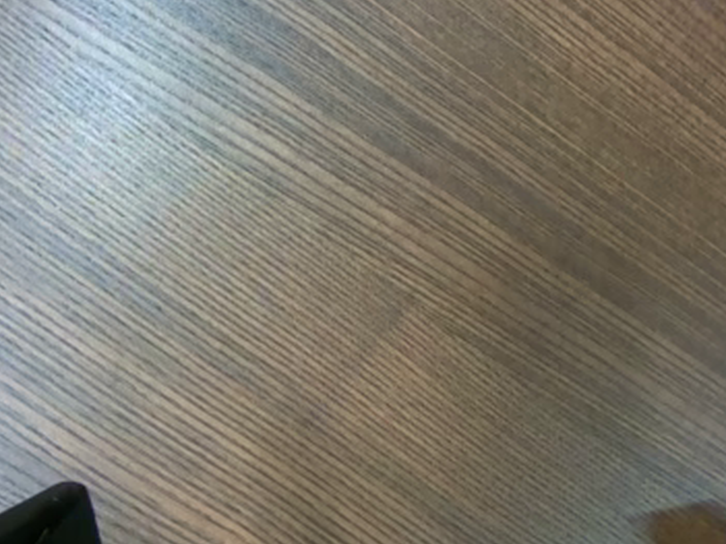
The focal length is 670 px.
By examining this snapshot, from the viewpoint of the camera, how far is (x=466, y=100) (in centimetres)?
20.4

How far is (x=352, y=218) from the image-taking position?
8.03 inches

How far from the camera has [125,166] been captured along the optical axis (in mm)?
199

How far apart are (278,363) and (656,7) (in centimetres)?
16.3

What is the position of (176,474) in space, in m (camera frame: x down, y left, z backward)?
(0.060, 0.055, -0.204)

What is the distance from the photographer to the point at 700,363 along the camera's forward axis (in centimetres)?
21.2

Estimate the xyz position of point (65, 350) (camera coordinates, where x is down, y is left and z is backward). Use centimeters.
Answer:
(2.3, 8.5, -20.0)

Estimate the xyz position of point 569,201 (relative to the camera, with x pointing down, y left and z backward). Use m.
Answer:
(-0.022, -0.066, -0.208)

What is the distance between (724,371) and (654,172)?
0.071 metres

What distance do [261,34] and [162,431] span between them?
12.0 cm

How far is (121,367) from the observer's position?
0.661ft

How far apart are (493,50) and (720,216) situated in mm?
92

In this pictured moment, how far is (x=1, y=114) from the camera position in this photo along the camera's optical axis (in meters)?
0.197

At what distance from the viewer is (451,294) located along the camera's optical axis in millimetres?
207

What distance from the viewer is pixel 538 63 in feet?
0.673

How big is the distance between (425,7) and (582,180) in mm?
72

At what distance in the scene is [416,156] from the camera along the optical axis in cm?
20.4

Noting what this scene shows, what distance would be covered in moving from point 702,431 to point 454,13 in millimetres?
158
